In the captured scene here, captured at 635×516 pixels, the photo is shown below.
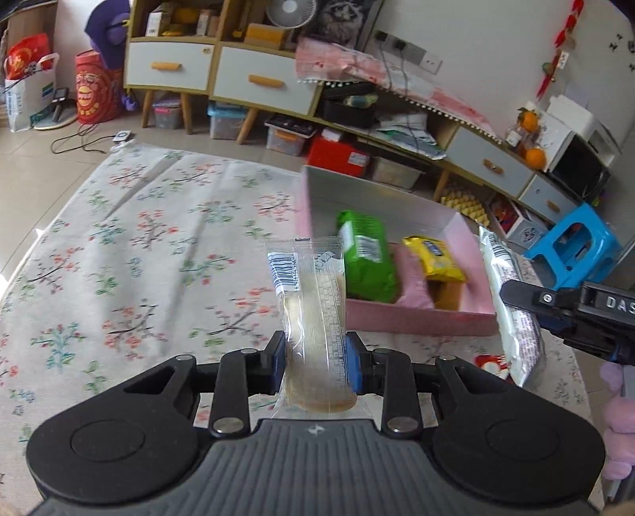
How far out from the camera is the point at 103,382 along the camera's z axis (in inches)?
6.50

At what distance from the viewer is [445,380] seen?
3.02 inches

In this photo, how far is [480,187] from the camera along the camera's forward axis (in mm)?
1382

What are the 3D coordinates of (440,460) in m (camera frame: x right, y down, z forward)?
(0.026, 0.039, 0.047)

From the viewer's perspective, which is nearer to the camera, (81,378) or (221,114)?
(81,378)

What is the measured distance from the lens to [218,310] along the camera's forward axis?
23.8 centimetres

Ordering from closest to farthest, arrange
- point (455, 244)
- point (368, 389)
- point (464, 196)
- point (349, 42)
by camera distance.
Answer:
point (368, 389)
point (455, 244)
point (349, 42)
point (464, 196)

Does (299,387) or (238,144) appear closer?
(299,387)

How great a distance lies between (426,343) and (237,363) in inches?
9.60

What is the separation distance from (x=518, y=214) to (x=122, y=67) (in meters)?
1.918

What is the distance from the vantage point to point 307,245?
17.8 centimetres

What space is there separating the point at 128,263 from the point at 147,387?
0.209 metres

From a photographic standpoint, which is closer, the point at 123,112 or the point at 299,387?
the point at 299,387

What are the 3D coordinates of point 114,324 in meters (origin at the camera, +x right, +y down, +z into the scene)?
(-0.162, 0.043, 0.195)

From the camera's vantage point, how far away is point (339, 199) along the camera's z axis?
0.382 metres

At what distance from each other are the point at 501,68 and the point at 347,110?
32.67 inches

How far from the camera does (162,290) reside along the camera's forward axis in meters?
0.231

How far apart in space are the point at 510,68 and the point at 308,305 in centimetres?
151.0

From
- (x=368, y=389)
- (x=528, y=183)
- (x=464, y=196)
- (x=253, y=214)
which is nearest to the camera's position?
(x=368, y=389)

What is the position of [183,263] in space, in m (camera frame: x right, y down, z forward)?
(-0.122, -0.006, 0.255)

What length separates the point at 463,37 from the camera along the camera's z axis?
847 millimetres

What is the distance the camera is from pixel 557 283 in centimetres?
103.1

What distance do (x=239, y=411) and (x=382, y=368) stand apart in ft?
0.173
